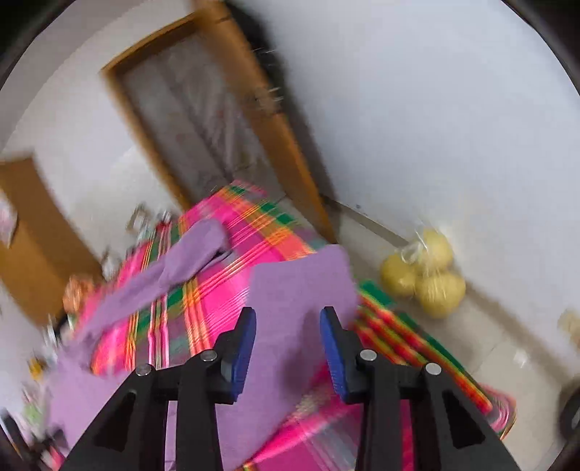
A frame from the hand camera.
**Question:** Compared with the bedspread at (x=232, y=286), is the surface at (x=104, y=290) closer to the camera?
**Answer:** no

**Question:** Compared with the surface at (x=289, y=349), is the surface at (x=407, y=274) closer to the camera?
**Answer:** no

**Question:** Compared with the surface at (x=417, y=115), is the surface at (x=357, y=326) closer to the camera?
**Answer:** yes

